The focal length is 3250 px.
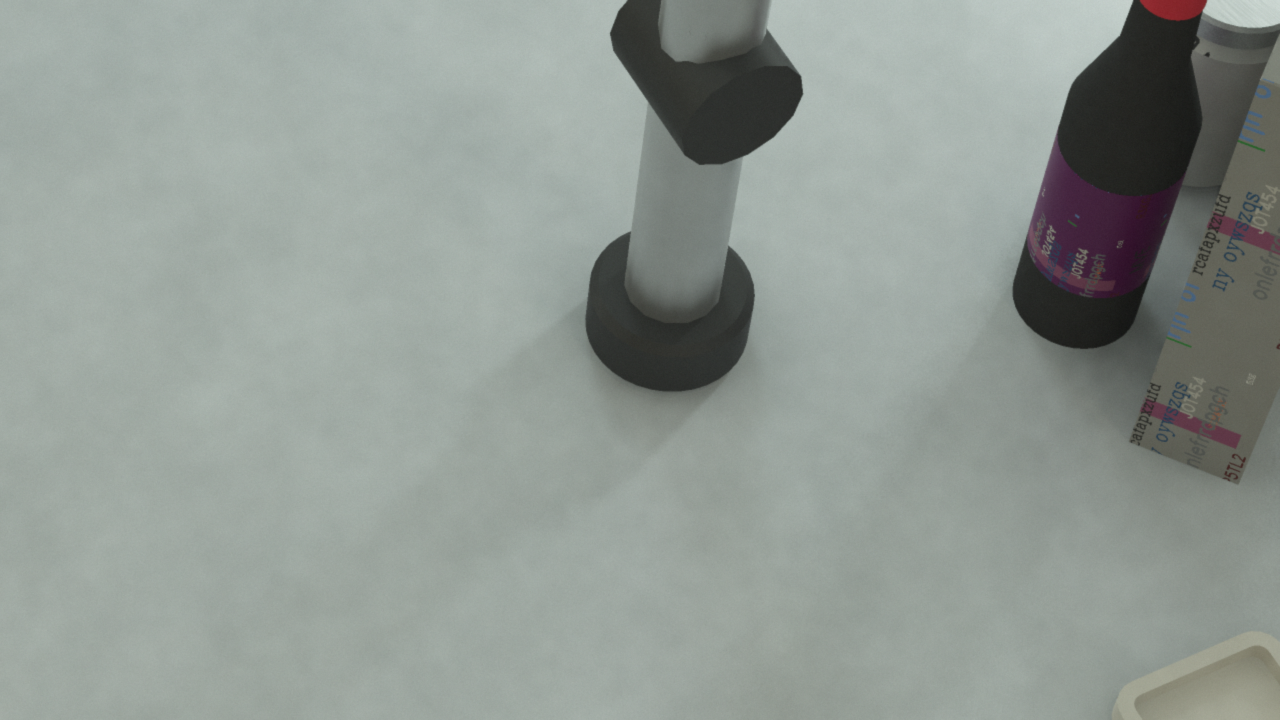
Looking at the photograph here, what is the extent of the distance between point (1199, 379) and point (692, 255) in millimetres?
231

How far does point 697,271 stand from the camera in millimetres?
1436

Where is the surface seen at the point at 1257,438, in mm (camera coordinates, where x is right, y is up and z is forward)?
(276, -35, 1451)

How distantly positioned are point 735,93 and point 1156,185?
8.48 inches

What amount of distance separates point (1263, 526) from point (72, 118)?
591 millimetres

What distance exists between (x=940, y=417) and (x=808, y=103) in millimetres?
192

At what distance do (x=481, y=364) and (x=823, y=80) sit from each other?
245 mm

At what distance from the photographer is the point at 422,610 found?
1.408 m

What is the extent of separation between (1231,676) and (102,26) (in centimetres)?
62.4

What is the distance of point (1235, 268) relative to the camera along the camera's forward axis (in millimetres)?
1372

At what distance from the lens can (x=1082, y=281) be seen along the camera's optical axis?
147.9cm

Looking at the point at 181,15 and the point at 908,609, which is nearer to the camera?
the point at 908,609

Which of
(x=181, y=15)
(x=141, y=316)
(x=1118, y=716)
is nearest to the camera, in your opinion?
(x=1118, y=716)

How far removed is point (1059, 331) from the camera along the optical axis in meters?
1.513

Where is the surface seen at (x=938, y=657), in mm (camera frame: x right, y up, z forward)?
(130, -130, 1416)

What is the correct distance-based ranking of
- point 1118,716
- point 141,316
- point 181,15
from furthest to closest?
1. point 181,15
2. point 141,316
3. point 1118,716

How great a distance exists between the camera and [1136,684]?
1401 mm

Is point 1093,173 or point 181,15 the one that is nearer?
point 1093,173

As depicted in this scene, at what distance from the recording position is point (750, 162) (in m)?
1.569

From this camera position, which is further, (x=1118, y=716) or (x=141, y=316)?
(x=141, y=316)

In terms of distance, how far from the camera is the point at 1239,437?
1.455 m

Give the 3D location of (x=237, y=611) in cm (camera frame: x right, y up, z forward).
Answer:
(-17.3, -10.8, 140.0)

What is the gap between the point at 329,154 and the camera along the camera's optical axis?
1551 mm
